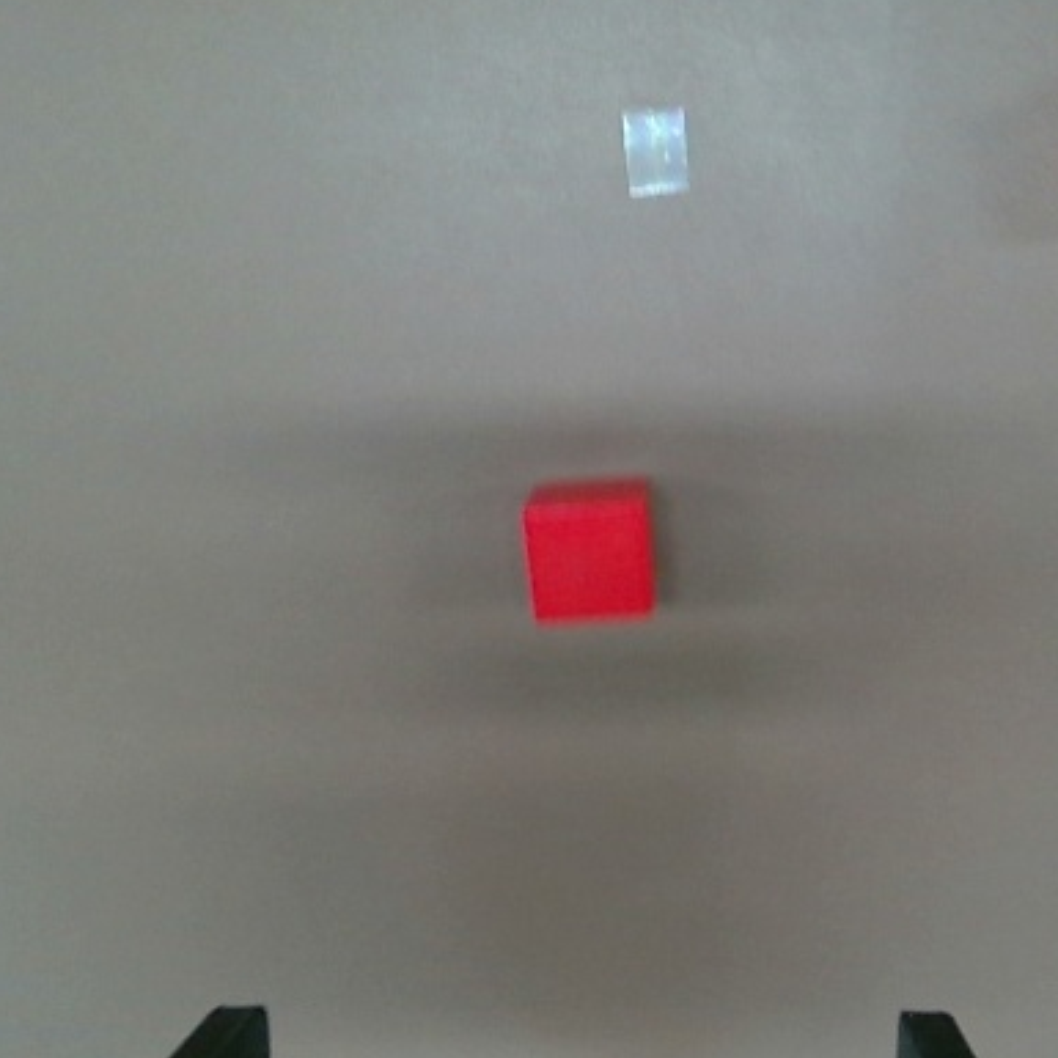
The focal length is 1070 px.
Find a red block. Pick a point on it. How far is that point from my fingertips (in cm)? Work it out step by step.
Where the fingertips would meet: pixel (587, 1035), depth ≈ 16.4 cm
Red block: pixel (586, 531), depth ≈ 41.7 cm
Forward = object depth - fingertip depth = 41.7 - 16.4 = 25.3 cm
Right of the fingertips ≈ -1.6 cm
Down from the fingertips ≈ -10.2 cm
Total distance = sqrt(forward^2 + right^2 + down^2) = sqrt(25.3^2 + (-1.6)^2 + (-10.2)^2) = 27.3 cm
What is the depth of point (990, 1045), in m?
0.564
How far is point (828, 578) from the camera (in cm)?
47.7
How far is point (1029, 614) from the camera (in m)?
0.482
